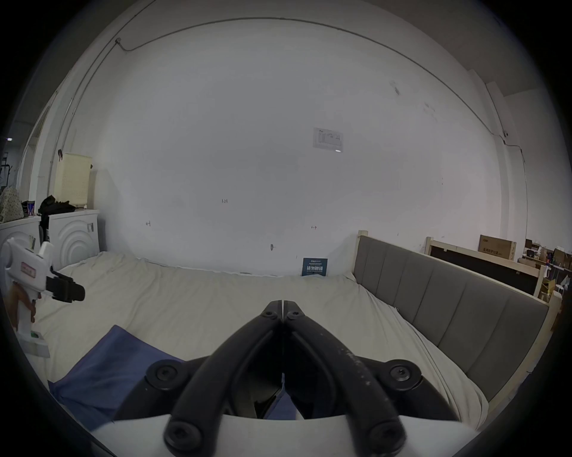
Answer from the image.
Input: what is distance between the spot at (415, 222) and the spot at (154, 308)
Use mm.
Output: The distance separating the spot at (415, 222) and the spot at (154, 308) is roughly 1843 millimetres.
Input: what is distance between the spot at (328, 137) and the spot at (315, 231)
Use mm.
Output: The distance separating the spot at (328, 137) and the spot at (315, 231) is roughly 674 millimetres.
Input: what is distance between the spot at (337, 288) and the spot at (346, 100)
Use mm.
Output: The distance separating the spot at (337, 288) and the spot at (346, 100) is roughly 1386 millimetres.
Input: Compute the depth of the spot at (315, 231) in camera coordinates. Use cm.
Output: The spot at (315, 231) sits 113.8 centimetres from the camera.
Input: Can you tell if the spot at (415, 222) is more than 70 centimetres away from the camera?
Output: Yes.
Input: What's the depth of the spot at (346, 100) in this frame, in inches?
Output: Along the camera's viewing axis, the spot at (346, 100) is 41.0 inches out.
